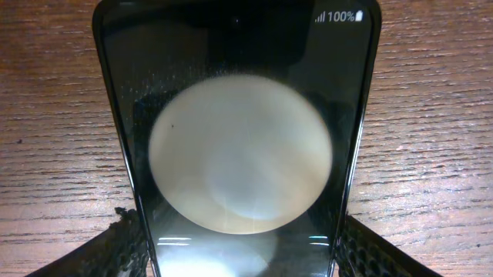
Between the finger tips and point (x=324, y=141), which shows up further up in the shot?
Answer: point (x=324, y=141)
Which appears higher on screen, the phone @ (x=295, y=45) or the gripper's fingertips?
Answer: the phone @ (x=295, y=45)
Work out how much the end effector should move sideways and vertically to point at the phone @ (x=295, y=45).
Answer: 1.3 centimeters right, then 6.5 centimeters up
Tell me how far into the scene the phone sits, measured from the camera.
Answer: approx. 6.4 centimeters
